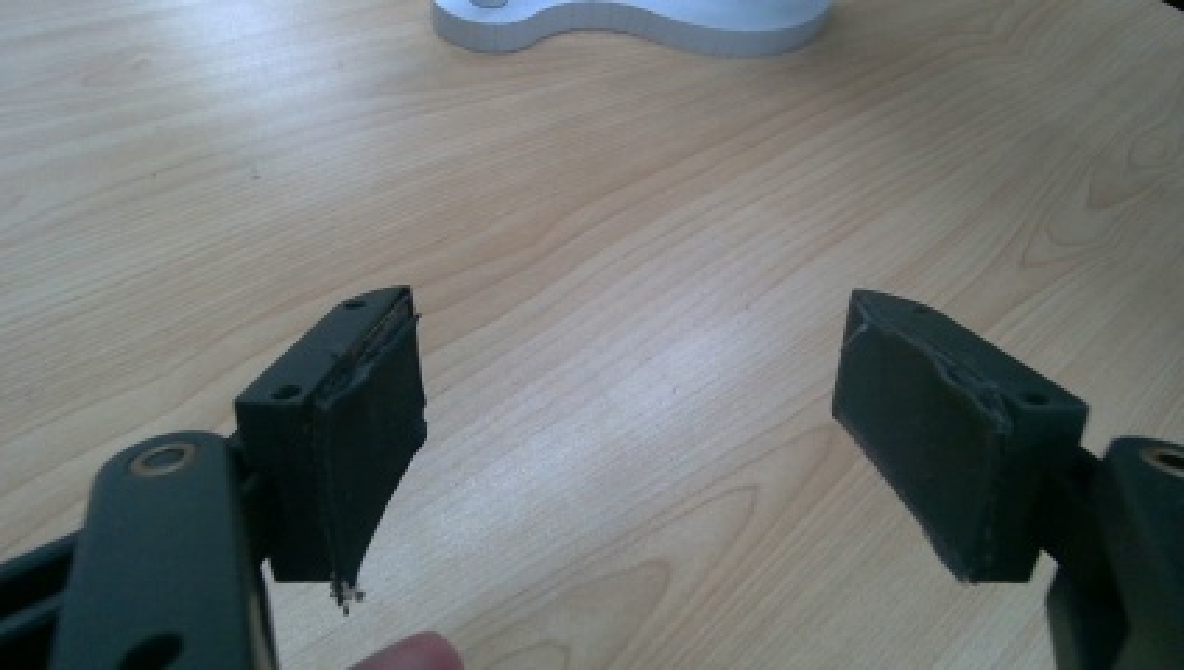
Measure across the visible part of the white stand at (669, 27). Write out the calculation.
Physical size ≈ 21.5 cm
Edge pixels: (437, 27), (819, 27)
Apparent size = 819 − 437 = 382 px
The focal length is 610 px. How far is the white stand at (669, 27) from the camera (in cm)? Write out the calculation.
Depth = focal length × physical size ÷ apparent size = 610 × 21.5 ÷ 382 = 34.3 cm
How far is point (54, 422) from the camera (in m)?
0.18
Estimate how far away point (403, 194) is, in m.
0.24
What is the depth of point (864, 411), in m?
0.10
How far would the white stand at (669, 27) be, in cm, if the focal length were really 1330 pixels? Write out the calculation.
Depth = focal length × physical size ÷ apparent size = 1330 × 21.5 ÷ 382 = 74.9 cm
